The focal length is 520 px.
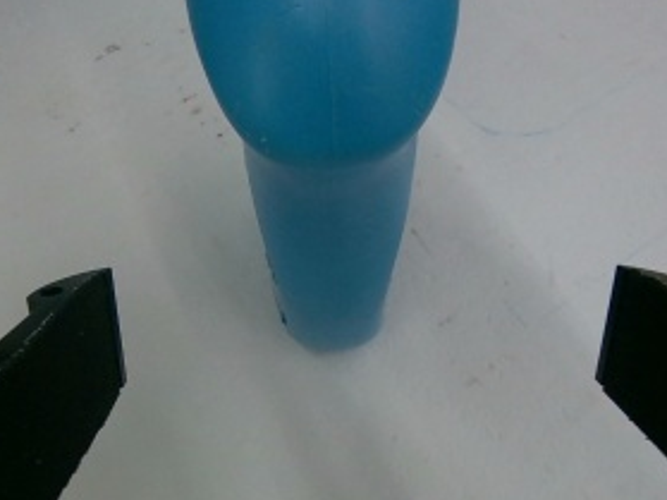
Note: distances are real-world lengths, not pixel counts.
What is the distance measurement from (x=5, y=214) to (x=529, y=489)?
269 millimetres

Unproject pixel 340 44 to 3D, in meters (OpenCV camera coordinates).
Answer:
(0.001, -0.033, 0.084)

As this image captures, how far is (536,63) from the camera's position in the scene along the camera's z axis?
0.292 metres

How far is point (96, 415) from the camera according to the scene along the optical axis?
0.086m

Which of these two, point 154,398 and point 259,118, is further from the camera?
point 154,398

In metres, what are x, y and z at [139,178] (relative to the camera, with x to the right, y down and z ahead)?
(-0.100, -0.037, 0.261)

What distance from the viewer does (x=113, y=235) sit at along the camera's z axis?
247 millimetres

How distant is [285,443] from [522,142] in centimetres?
18.6

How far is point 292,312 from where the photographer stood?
0.188m

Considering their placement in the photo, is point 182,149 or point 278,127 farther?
point 182,149

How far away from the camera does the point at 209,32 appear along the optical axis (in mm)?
90

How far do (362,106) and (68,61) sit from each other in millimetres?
279

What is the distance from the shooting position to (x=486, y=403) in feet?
0.701

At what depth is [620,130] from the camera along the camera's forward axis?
0.273 meters

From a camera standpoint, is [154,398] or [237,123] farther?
[154,398]

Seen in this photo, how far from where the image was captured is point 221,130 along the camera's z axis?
27.4cm

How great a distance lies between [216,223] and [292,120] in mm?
168

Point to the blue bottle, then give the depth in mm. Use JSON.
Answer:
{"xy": [331, 123], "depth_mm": 90}
